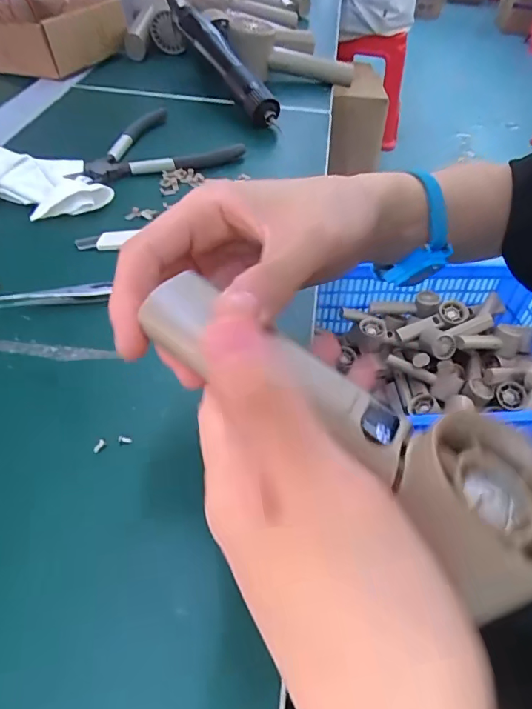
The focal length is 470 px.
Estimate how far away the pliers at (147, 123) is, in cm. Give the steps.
Opposite edges: (66, 176), (245, 150)
Actual size parallel to the image plane ≈ 16.7 cm
Size in the image = √((245 − 66)² + (176 − 150)²) = 181 px
Distance from the camera = focal length × actual size / size in the image = 470 × 16.7 / 181 = 43.4 cm
